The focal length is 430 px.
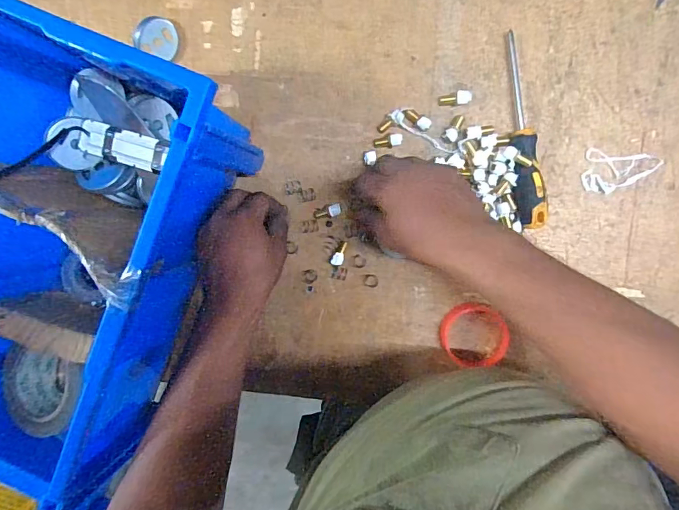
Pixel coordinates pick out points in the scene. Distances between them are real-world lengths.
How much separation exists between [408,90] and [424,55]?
0.125 ft

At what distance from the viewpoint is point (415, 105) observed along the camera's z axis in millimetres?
456

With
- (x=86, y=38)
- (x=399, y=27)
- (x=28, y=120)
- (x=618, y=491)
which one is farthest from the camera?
(x=399, y=27)

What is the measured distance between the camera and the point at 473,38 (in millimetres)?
443

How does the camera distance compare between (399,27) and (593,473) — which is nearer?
(593,473)

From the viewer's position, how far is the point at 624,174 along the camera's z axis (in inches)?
17.29

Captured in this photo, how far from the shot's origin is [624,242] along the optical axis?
0.447 m

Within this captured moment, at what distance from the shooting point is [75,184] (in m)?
0.433

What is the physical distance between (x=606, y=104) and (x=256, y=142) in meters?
0.362

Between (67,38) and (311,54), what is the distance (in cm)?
23.1

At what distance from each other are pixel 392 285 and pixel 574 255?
191mm

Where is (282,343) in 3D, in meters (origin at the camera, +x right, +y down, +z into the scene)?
(-0.066, 0.102, 0.500)

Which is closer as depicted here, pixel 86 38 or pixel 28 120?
pixel 86 38

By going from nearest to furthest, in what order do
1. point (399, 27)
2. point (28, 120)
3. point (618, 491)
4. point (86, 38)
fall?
point (618, 491) → point (86, 38) → point (28, 120) → point (399, 27)

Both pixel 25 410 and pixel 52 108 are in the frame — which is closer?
pixel 52 108

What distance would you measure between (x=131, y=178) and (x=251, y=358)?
233 mm

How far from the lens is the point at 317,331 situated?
0.495 meters

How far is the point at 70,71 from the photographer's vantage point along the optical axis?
414 mm

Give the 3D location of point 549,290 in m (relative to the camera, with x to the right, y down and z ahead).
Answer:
(0.149, 0.025, 0.309)

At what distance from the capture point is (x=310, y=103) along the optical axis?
468 millimetres

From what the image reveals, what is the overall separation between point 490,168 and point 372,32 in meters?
0.188

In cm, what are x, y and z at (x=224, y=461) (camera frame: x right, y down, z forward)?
(-10.0, 18.0, 37.9)

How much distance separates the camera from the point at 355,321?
1.598 ft
